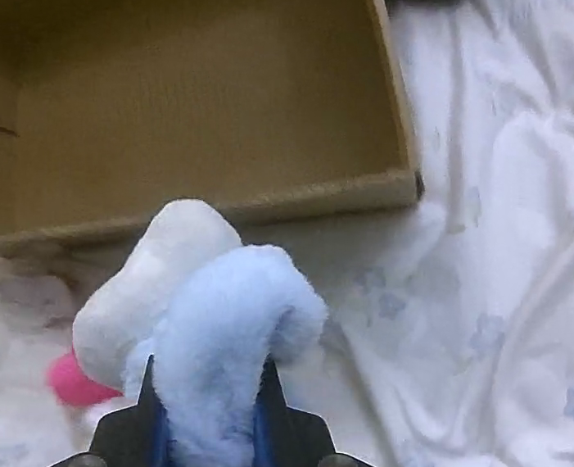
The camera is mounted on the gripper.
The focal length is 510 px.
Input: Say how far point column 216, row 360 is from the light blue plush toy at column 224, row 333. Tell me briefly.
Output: Estimated: 0.6 cm.
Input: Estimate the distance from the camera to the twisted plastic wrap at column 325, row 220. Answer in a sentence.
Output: No twisted plastic wrap in view, so I can't say.
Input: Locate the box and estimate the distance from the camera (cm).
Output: column 151, row 70, 31.5 cm
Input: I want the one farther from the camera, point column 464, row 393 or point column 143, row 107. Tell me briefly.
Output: The farther one is point column 143, row 107.
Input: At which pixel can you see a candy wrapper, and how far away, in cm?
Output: I don't see a candy wrapper.
